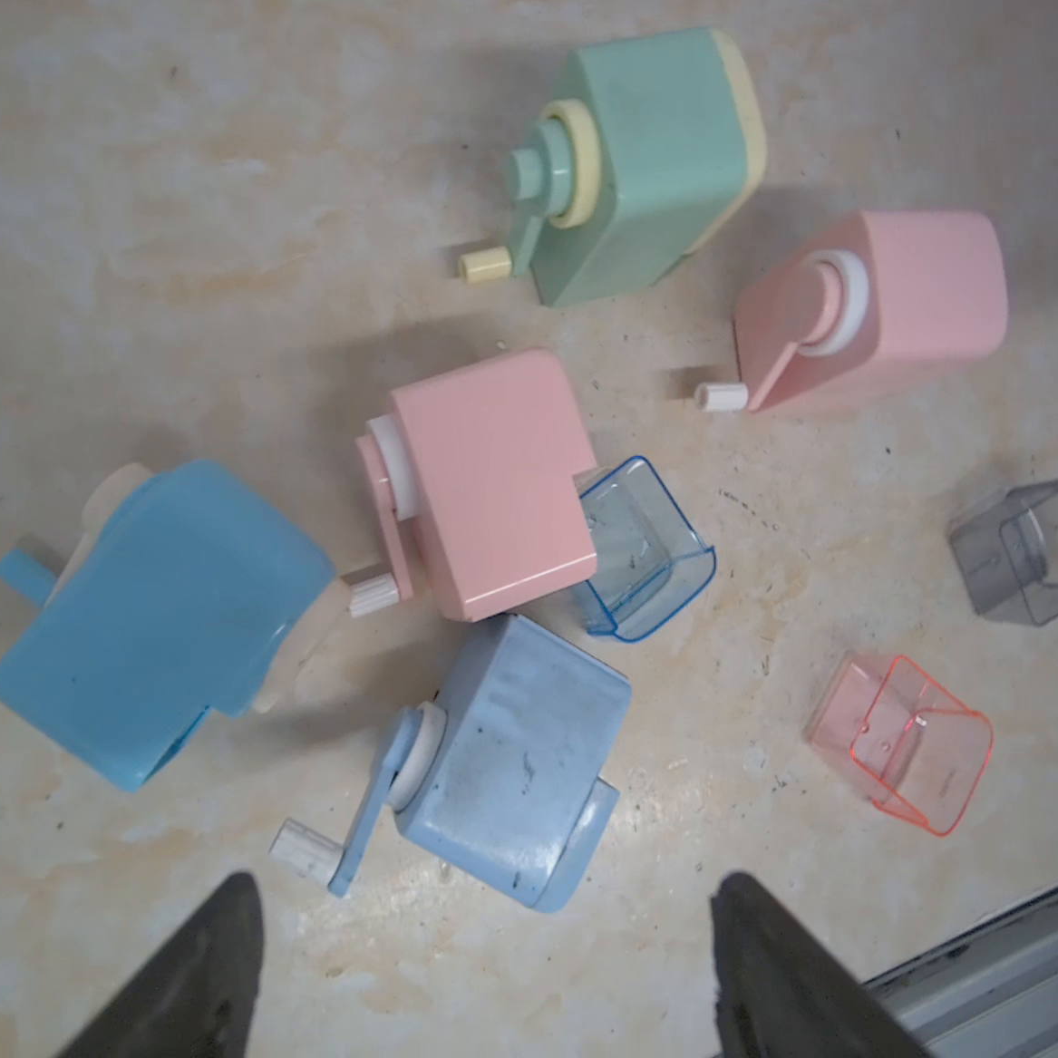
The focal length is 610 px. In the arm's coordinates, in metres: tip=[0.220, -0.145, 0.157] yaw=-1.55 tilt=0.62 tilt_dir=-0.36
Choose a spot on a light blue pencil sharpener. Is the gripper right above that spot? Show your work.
Light blue pencil sharpener: at (490, 788)
Going straight down, the gripper lands at: (391, 750)
Offset right in the picture ~ 0.028 m
Offset up in the picture ~ -0.009 m
Picture right, in the arm's axes = (cos(yaw), sin(yaw)) = (cos(-1.55), sin(-1.55)) = (0.021, -1.000)
Picture up, in the arm's axes = (-sin(yaw), cos(yaw)) = (1.000, 0.021)
Move = offset right * picture right + offset up * picture up = 0.028 * (0.021, -1.000) + (-0.009) * (1.000, 0.021) = (-0.008, -0.028) m
Goal = tip + move = (0.220, -0.145) + (-0.008, -0.028) = (0.212, -0.173) m
Length of the move = sqrt((-0.008)**2 + (-0.028)**2) = 0.029 m
Lined up (within 0.02 m)? 0.029 >= 0.02, so no
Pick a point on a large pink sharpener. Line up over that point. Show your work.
Large pink sharpener: at (479, 448)
Going straight down, the gripper lands at: (391, 750)
Offset right in the picture ~ 0.025 m
Offset up in the picture ~ 0.089 m
Picture right, in the arm's axes = (cos(yaw), sin(yaw)) = (cos(-1.55), sin(-1.55)) = (0.021, -1.000)
Picture up, in the arm's axes = (-sin(yaw), cos(yaw)) = (1.000, 0.021)
Move = offset right * picture right + offset up * picture up = 0.025 * (0.021, -1.000) + 0.089 * (1.000, 0.021) = (0.090, -0.023) m
Goal = tip + move = (0.220, -0.145) + (0.090, -0.023) = (0.310, -0.168) m
Length of the move = sqrt(0.090**2 + (-0.023)**2) = 0.093 m
Lined up before moving (within 0.02 m)? 0.093 >= 0.02, so no
